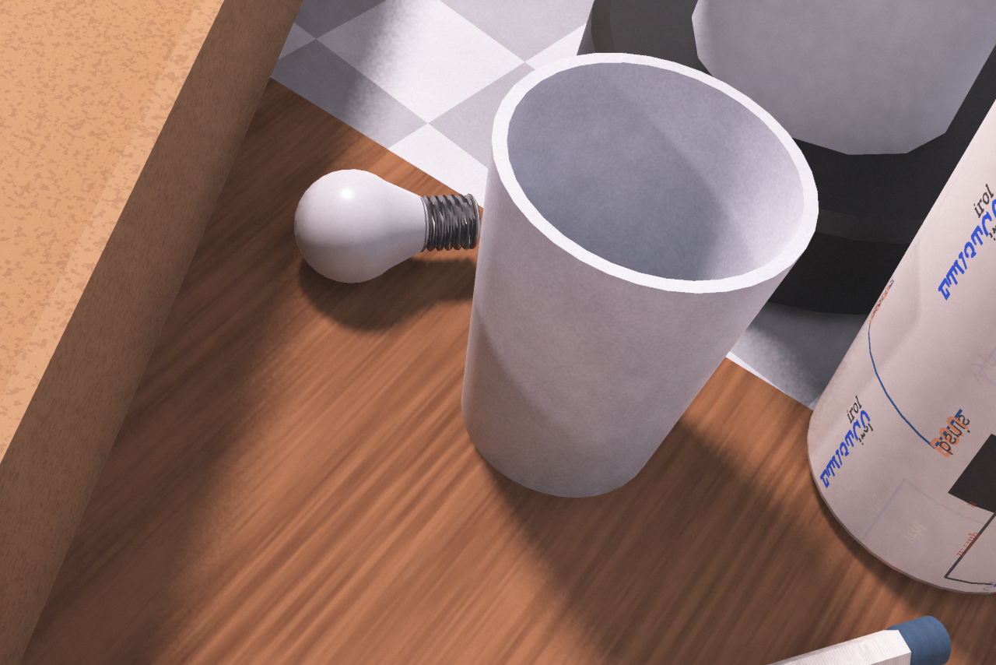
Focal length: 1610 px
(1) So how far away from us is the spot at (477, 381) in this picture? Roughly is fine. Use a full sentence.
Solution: The distance from the camera to the spot at (477, 381) comes out to 0.35 m.
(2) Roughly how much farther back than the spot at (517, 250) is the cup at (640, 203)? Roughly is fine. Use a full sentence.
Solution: The depth of the cup at (640, 203) exceeds that of the spot at (517, 250) by 0.05 m.
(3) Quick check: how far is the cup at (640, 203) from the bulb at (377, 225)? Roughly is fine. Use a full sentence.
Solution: Going straight from the cup at (640, 203) to the bulb at (377, 225) covers 0.06 m.
